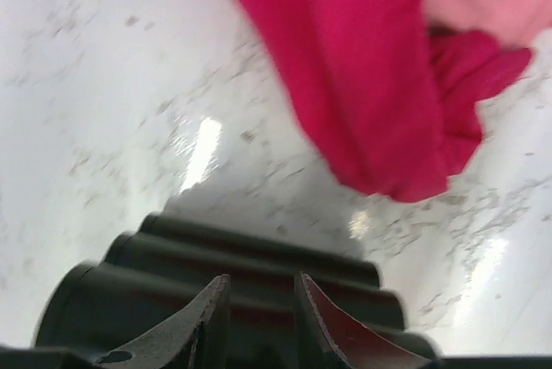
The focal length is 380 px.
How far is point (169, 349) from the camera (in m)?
0.078
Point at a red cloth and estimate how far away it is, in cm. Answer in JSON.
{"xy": [386, 93], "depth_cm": 24.7}
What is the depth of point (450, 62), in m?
0.254
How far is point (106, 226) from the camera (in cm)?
34.3
